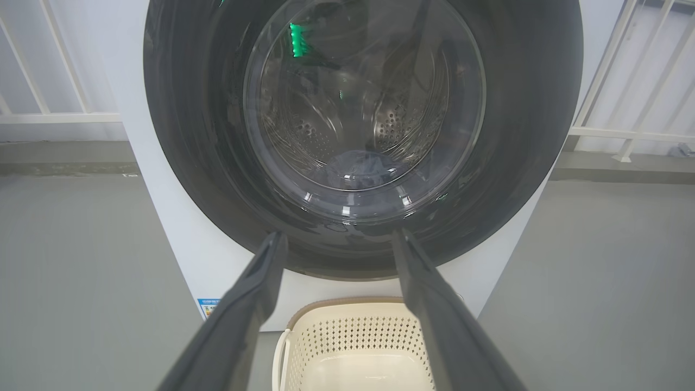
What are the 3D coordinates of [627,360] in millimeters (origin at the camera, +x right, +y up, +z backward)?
(575, -349, -501)

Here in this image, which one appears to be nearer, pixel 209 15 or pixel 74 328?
pixel 209 15

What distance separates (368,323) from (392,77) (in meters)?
0.429

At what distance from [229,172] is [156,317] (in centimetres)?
48.0

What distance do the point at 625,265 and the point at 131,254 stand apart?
140.9 cm

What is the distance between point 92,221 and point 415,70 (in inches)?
42.96

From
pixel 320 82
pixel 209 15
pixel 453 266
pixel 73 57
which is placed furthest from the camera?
pixel 73 57

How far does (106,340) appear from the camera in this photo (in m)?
0.529

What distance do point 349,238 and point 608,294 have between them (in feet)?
2.410

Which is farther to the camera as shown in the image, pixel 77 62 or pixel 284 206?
pixel 77 62

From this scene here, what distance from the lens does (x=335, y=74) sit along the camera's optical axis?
32.2 centimetres

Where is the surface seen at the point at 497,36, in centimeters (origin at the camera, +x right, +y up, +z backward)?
(15.3, 15.5, -26.2)

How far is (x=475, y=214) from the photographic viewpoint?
0.354 meters

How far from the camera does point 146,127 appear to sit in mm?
320

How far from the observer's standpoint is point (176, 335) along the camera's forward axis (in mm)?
544

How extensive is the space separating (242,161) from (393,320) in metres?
0.392

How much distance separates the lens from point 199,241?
1.345ft

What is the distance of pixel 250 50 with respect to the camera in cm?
28.3

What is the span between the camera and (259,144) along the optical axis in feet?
1.130

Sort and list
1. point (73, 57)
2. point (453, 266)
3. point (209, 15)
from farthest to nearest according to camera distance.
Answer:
point (73, 57) > point (453, 266) > point (209, 15)

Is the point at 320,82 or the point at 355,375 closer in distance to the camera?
the point at 320,82

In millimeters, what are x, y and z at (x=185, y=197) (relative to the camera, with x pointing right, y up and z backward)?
(-224, -12, -368)

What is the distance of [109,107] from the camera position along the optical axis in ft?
3.378
